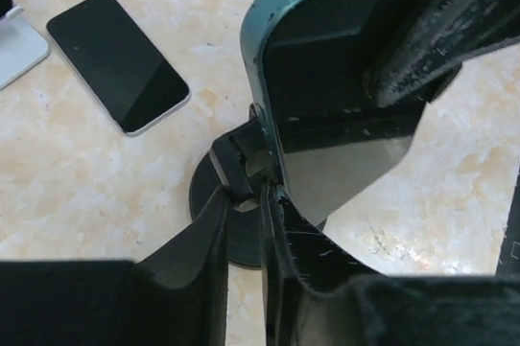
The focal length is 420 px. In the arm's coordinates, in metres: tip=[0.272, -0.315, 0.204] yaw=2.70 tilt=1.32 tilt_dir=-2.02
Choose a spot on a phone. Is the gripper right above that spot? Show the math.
Phone: at (319, 54)
Going straight down, the gripper lands at: (252, 193)
Offset right in the picture: about 0.013 m
Offset up in the picture: about 0.010 m
Picture right, in the arm's axes = (cos(yaw), sin(yaw)) = (cos(2.70), sin(2.70)) = (-0.904, 0.427)
Picture up, in the arm's axes = (-sin(yaw), cos(yaw)) = (-0.427, -0.904)
Move = offset right * picture right + offset up * picture up = 0.013 * (-0.904, 0.427) + 0.010 * (-0.427, -0.904) = (-0.016, -0.003) m
Goal = tip + move = (0.272, -0.315) + (-0.016, -0.003) = (0.256, -0.318) m
Distance to move = sqrt((-0.016)^2 + (-0.003)^2) = 0.016 m
Lined up (within 0.02 m)? 0.016 < 0.02, so yes
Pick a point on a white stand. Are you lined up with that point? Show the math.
White stand: at (0, 54)
Going straight down, the gripper lands at: (252, 193)
Offset right in the picture: about -0.225 m
Offset up in the picture: about 0.185 m
Picture right, in the arm's axes = (cos(yaw), sin(yaw)) = (cos(2.70), sin(2.70)) = (-0.904, 0.427)
Picture up, in the arm's axes = (-sin(yaw), cos(yaw)) = (-0.427, -0.904)
Move = offset right * picture right + offset up * picture up = -0.225 * (-0.904, 0.427) + 0.185 * (-0.427, -0.904) = (0.124, -0.263) m
Goal = tip + move = (0.272, -0.315) + (0.124, -0.263) = (0.396, -0.578) m
Distance to move = sqrt(0.124^2 + (-0.263)^2) = 0.291 m
Lined up (within 0.02 m)? 0.291 >= 0.02, so no
